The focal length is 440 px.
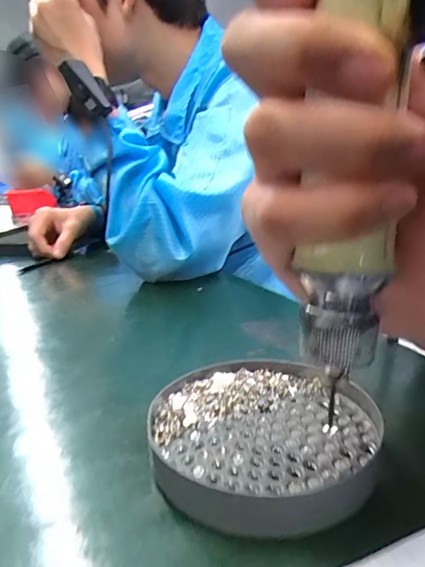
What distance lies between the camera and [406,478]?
7.96 inches

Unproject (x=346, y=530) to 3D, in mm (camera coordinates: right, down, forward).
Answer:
(53, 99, 176)

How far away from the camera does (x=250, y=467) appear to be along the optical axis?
0.20 metres

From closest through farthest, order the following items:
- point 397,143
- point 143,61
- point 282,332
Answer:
point 397,143
point 282,332
point 143,61

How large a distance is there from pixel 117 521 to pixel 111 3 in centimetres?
52.8

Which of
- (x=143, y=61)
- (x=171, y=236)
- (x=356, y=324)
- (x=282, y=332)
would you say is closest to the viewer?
(x=356, y=324)

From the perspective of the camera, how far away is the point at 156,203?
20.47 inches

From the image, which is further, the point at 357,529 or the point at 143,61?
the point at 143,61

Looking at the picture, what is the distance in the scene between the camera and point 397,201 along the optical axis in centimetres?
13.0

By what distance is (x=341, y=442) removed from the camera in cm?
21.3

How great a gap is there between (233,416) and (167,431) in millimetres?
36

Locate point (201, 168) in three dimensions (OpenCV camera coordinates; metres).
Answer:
(-0.014, -0.141, 0.538)

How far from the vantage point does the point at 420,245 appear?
0.14 m

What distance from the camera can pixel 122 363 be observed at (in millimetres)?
346

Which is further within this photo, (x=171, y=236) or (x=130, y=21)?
(x=130, y=21)

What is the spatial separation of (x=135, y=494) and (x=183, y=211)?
1.172 feet

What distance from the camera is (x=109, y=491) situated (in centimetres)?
20.5

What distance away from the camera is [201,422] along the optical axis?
0.23 m

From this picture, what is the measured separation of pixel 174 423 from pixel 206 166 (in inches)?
14.76

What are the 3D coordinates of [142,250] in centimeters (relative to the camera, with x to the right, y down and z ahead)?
(-8.3, -4.0, 52.4)

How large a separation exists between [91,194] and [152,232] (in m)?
1.18

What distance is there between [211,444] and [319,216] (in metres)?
0.14

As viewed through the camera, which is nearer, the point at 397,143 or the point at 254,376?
the point at 397,143
